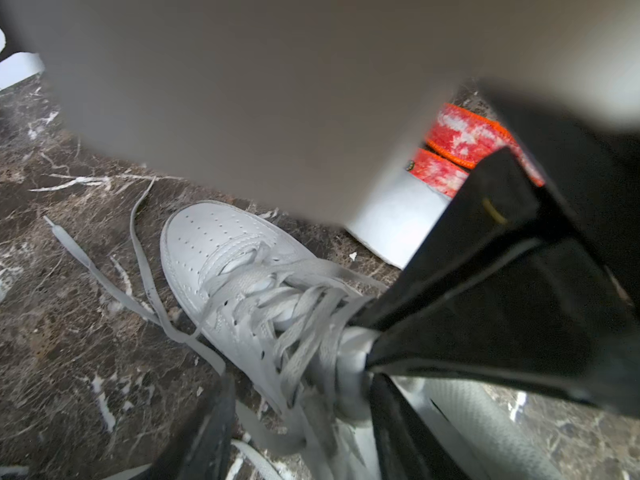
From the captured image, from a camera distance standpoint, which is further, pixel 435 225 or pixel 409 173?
pixel 409 173

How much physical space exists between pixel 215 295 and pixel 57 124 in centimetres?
31.9

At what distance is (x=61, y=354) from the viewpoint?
0.648ft

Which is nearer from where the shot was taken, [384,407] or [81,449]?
[384,407]

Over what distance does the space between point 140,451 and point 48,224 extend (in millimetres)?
211

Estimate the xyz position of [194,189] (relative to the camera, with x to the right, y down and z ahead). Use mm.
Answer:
(-130, -49, 266)

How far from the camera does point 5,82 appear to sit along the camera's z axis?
30.7cm

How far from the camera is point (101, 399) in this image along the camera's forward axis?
0.620 feet

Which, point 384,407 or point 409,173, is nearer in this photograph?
point 384,407

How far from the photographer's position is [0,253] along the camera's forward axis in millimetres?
223

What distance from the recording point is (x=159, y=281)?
226 mm

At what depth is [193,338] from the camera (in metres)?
0.211

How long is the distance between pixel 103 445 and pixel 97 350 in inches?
2.43

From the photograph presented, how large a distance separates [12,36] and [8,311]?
0.325 m

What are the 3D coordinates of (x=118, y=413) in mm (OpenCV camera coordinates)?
(-147, 118, 187)

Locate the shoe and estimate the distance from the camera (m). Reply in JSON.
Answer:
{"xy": [212, 249], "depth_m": 0.176}

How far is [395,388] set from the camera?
86 mm

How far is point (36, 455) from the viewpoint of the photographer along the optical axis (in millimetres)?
173
